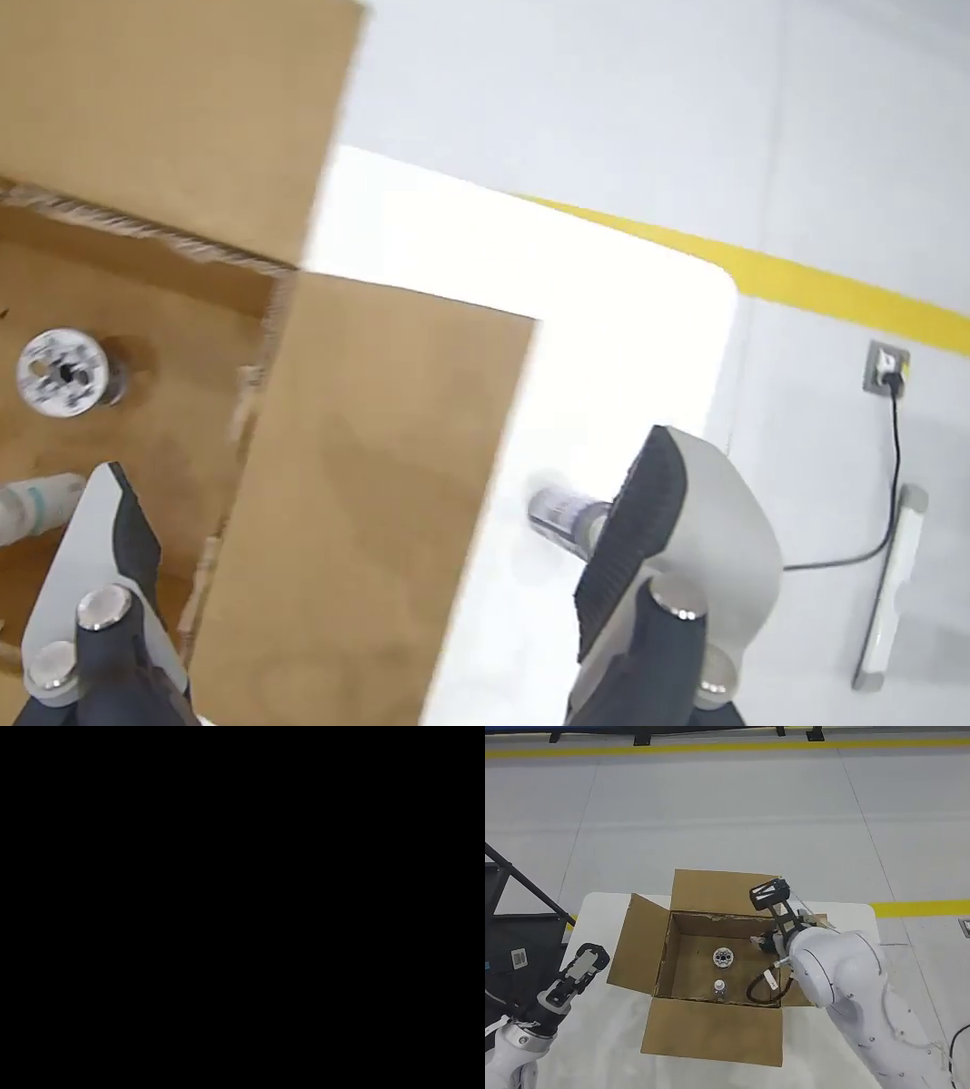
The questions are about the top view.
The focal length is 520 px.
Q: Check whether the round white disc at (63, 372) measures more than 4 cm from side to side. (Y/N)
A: Y
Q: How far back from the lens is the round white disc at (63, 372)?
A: 13.2 in
